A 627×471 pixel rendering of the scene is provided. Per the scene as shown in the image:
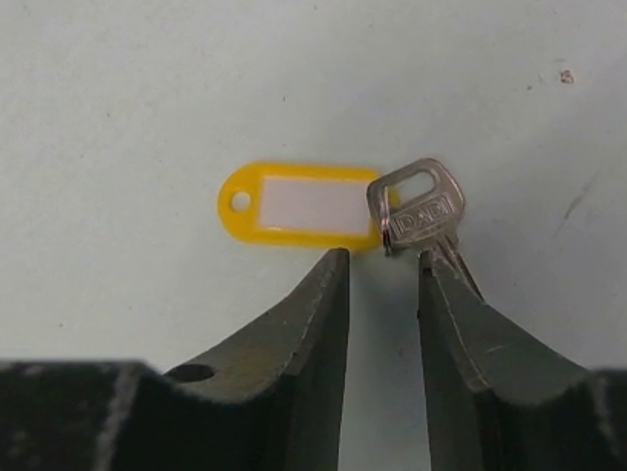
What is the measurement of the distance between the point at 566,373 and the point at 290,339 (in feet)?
0.131

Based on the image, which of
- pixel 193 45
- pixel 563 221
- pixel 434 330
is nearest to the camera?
pixel 434 330

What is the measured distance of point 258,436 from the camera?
2.00 inches

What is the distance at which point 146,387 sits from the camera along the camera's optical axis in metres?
0.037

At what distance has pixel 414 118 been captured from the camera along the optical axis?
16.1cm

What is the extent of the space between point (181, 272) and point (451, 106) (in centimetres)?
8.5

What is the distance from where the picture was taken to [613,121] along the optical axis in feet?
0.493

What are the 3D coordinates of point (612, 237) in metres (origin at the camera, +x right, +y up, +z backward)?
(0.076, -0.001, -0.146)

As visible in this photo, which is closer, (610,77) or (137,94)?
(610,77)

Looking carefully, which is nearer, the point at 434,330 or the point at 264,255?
the point at 434,330

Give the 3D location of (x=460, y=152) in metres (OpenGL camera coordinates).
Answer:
(0.039, 0.022, -0.157)

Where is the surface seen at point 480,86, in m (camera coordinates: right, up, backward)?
(0.046, 0.041, -0.159)

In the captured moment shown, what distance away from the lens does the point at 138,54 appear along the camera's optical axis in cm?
17.9

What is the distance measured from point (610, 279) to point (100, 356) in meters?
0.133

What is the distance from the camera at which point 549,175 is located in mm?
151

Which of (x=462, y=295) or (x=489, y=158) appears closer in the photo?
(x=462, y=295)

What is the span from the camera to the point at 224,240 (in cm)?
16.5

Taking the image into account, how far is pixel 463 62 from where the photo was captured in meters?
0.161

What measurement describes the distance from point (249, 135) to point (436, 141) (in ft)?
0.169

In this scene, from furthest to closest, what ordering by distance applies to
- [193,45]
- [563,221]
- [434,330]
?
[193,45] → [563,221] → [434,330]

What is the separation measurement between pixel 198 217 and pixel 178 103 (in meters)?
0.034

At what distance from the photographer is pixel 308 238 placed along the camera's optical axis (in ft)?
0.527
